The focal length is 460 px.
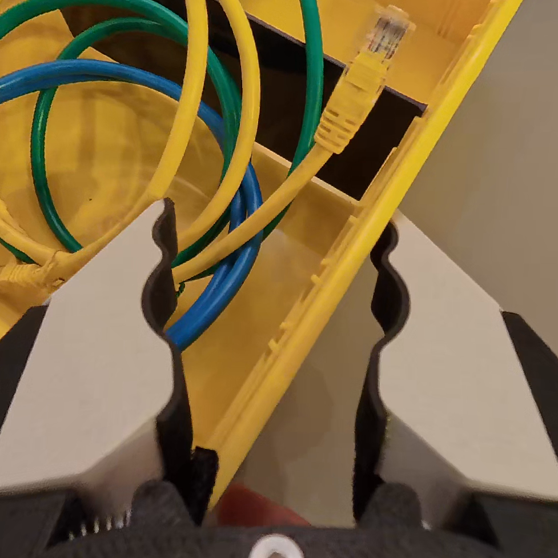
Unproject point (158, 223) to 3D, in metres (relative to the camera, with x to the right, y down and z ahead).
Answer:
(-0.031, -0.015, 0.116)

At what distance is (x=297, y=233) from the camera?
0.701 ft

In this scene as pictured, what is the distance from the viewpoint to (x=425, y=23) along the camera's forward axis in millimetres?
259

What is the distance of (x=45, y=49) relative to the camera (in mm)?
225

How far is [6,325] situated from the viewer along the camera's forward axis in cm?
15.4

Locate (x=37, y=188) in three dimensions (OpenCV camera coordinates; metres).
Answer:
(-0.108, -0.042, 0.202)

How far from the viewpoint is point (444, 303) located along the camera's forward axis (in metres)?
0.093

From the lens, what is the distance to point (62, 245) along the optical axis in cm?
20.9

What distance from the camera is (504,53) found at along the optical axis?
26.8cm

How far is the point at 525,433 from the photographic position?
0.230 feet

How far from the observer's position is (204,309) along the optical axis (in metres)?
0.145

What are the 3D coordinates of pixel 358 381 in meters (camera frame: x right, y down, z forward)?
(0.034, 0.043, 0.203)
